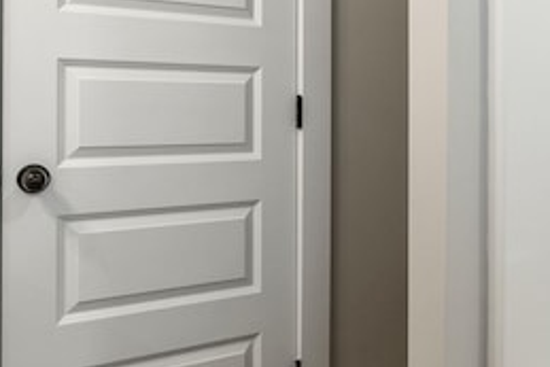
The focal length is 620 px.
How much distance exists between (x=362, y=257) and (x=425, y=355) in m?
0.94

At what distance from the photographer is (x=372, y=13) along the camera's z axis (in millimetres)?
1903

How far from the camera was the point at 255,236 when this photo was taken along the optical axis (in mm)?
1843

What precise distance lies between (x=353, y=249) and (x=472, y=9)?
3.68 ft

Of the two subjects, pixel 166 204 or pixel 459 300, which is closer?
pixel 459 300

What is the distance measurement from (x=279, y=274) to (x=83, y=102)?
2.36ft

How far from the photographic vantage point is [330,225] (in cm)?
190

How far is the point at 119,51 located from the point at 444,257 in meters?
1.03

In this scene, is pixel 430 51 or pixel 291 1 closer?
pixel 430 51

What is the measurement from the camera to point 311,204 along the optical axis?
185 cm

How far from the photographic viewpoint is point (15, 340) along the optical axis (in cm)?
163

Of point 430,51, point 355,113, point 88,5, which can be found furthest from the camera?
point 355,113

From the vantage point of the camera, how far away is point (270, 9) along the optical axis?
1.77m

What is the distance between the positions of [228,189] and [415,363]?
86cm

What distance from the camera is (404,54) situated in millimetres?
1971

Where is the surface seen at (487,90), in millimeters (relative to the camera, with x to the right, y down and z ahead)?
(357, -156, 975)

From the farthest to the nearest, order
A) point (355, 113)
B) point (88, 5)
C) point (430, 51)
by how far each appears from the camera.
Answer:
point (355, 113)
point (88, 5)
point (430, 51)

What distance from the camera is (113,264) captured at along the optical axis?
5.57 ft

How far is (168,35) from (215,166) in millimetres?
378

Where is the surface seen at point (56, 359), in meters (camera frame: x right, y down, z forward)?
(-0.51, 0.41, 1.68)

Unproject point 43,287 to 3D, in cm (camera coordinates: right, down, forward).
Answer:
(-53, 24, 165)

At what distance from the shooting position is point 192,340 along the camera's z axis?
70.8 inches

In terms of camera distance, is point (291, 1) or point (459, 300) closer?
point (459, 300)
